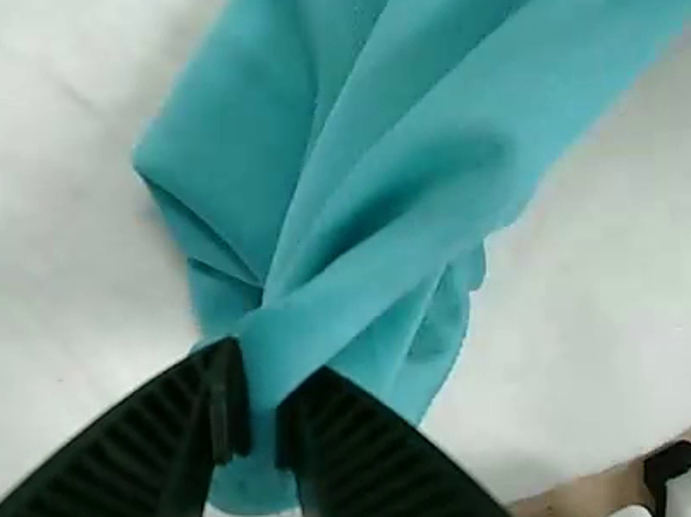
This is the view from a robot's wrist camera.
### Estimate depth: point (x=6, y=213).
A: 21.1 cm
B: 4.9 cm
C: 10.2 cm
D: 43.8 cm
A

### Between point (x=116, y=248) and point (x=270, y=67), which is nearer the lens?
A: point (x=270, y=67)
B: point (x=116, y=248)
A

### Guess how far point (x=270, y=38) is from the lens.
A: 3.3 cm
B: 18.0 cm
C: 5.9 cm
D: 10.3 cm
B

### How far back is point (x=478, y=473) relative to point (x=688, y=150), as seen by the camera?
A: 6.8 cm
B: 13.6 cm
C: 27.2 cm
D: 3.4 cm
D

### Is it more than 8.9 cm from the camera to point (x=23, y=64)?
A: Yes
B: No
A

